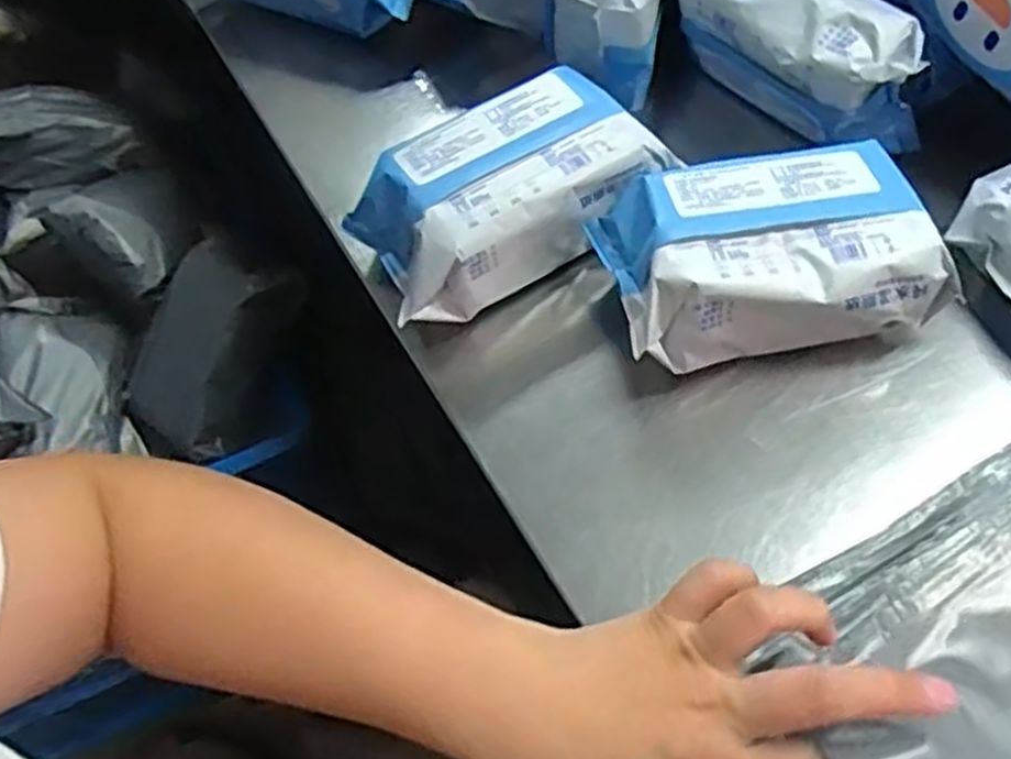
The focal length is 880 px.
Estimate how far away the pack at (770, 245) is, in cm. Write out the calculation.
Endpoints: (616, 289), (935, 223)
Real size ≈ 19.5 cm
Size in the image = √((935 - 616)² + (289 - 223)²) = 326 px
Distance = focal length × real size / size in the image = 880 × 19.5 / 326 = 52.6 cm
